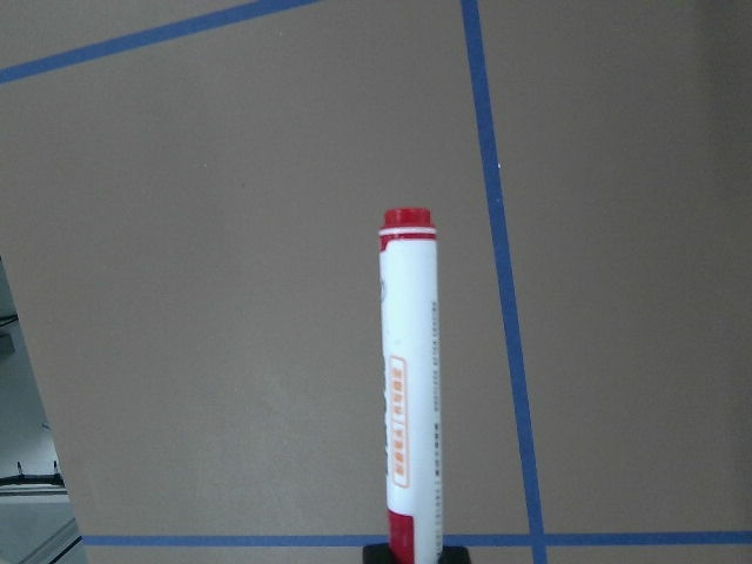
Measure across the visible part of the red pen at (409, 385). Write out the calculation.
True size ~ 1.3 cm
Opposite edges: (384, 386), (439, 385)
Size in pixels = sqrt((439 - 384)**2 + (386 - 385)**2) = 55 px
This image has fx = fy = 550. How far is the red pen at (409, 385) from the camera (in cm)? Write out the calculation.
Distance from the camera = focal length * true size / size in pixels = 550 * 1.3 / 55 = 13.0 cm
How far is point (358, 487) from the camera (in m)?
0.415
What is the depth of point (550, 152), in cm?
33.9
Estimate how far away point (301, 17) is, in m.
0.353
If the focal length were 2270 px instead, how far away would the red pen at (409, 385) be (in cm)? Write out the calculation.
Distance from the camera = focal length * true size / size in pixels = 2270 * 1.3 / 55 = 53.7 cm
